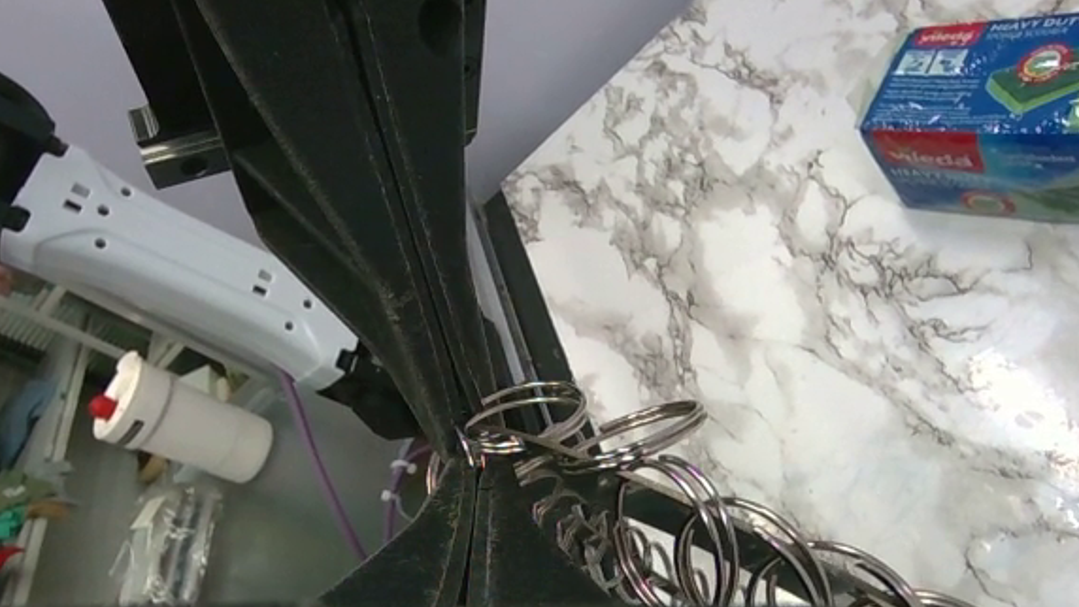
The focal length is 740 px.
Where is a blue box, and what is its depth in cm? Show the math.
Location: (987, 119)
Edge pixels: (985, 23), (985, 213)
Apparent span = 213 - 23 = 190 px
Actual span ≈ 8.9 cm
Distance from the camera = focal length * actual span / apparent span = 740 * 8.9 / 190 = 34.7 cm
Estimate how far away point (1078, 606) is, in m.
0.290
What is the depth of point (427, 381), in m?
0.142
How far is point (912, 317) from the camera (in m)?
0.387
